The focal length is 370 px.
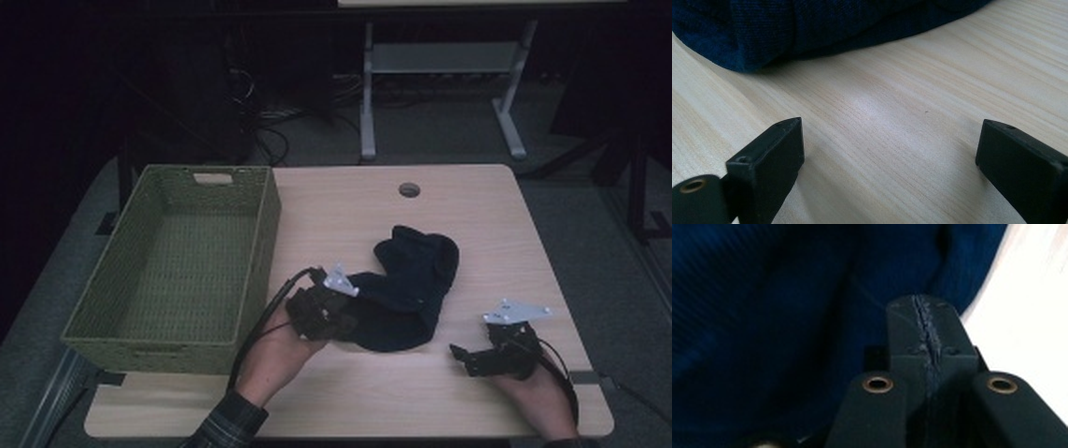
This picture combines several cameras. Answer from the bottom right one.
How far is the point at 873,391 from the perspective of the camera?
2.89 inches

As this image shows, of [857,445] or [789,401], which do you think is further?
[789,401]

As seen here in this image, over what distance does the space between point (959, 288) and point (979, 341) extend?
1.09 inches

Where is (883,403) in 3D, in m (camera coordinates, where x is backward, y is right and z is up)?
(-0.070, 0.003, -0.012)

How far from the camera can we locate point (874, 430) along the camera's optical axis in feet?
0.205

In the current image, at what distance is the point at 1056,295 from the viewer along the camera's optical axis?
0.612 ft

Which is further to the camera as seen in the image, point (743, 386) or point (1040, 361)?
point (1040, 361)

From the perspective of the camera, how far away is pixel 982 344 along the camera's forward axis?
18.0cm

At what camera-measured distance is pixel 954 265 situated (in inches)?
7.07

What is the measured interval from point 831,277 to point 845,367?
0.043 m

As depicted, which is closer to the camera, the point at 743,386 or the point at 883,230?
the point at 743,386

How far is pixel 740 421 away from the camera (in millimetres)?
159

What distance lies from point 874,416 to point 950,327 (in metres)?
0.039

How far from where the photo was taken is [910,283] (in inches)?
7.08

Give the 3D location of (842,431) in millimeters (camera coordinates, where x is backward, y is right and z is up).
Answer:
(-62, -4, -16)

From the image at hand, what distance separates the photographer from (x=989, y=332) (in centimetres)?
18.1

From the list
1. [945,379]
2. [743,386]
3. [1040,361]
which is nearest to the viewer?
[945,379]

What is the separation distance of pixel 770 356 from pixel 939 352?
0.327 ft

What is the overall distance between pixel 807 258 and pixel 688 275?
61mm

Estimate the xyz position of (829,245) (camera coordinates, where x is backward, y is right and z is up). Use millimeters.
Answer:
(-173, -19, 44)

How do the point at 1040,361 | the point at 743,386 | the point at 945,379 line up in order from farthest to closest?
the point at 1040,361, the point at 743,386, the point at 945,379

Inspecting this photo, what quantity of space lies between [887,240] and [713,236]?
0.291 ft

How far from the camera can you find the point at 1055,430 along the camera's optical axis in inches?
2.39
